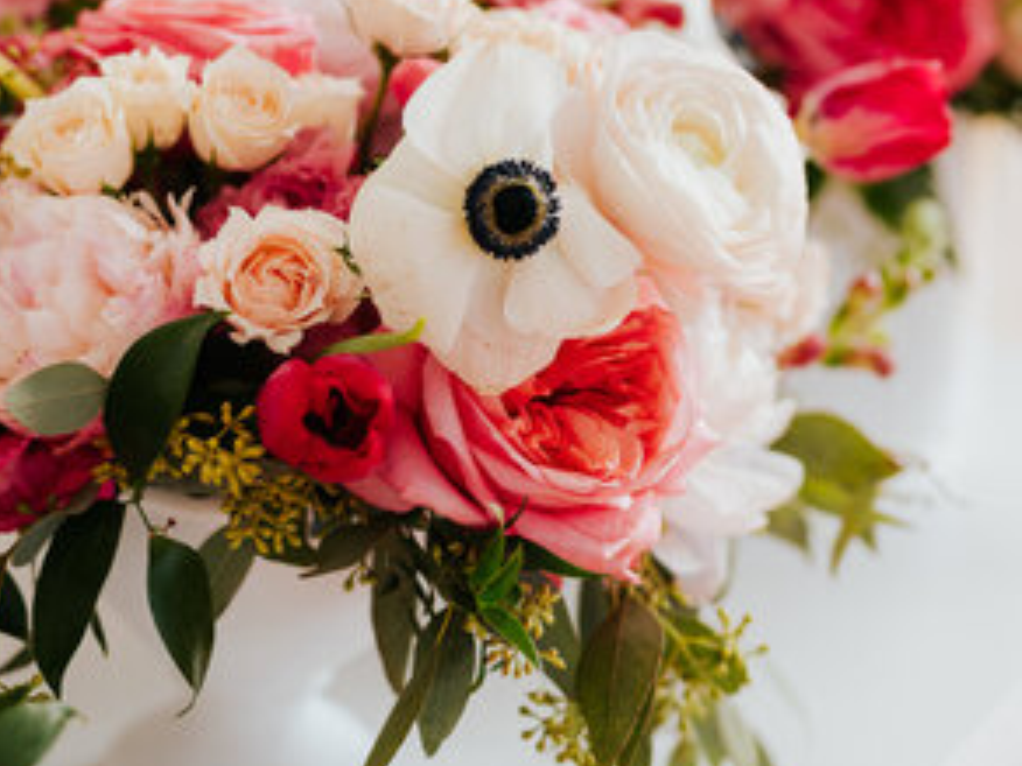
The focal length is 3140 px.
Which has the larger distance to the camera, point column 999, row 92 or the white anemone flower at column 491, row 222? Looking at point column 999, row 92 and the white anemone flower at column 491, row 222, the one further back is point column 999, row 92.
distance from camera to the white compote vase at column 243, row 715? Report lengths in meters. In this image, the depth of the white compote vase at column 243, row 715 is roughly 0.875 meters.
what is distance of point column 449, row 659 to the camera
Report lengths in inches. Point column 449, row 659 has a depth from the camera of 29.9 inches.
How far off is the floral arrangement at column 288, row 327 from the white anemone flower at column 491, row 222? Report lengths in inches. Going straight from the white anemone flower at column 491, row 222 to the floral arrangement at column 288, row 327 covers 2.1 inches.
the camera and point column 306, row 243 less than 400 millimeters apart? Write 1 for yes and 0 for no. 0
